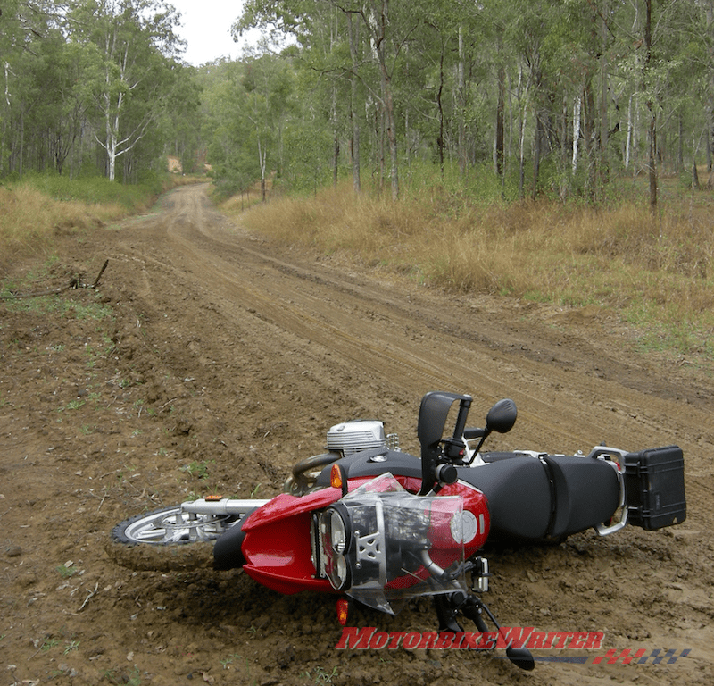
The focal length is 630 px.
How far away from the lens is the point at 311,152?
31.0 m

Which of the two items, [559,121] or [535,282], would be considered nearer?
[535,282]

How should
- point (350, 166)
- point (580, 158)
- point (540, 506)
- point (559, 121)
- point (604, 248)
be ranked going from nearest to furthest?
point (540, 506) → point (604, 248) → point (580, 158) → point (559, 121) → point (350, 166)

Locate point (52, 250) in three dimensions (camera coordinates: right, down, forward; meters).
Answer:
(-7.77, -2.35, 15.98)

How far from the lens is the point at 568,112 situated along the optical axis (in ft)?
89.6

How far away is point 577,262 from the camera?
12.5 m

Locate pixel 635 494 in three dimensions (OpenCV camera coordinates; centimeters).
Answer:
(162, 88, 364)

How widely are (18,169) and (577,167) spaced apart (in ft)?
138

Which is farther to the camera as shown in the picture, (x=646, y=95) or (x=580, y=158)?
(x=580, y=158)

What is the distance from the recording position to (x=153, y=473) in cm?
492

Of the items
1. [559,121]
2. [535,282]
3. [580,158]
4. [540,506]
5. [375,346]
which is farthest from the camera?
[559,121]

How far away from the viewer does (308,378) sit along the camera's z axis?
6980 mm

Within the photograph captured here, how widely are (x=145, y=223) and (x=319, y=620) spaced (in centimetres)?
2771

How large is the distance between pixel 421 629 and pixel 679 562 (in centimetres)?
177

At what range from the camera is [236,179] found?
49.1 metres

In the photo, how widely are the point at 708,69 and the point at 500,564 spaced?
28642 mm

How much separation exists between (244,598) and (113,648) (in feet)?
2.34

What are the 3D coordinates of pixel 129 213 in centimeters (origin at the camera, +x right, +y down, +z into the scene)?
(-1359, -772, 3753)

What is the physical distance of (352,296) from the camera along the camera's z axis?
38.1 ft

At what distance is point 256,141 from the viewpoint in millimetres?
44875

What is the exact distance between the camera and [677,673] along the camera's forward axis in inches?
110

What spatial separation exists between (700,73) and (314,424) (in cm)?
2912

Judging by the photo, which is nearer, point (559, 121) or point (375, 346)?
point (375, 346)
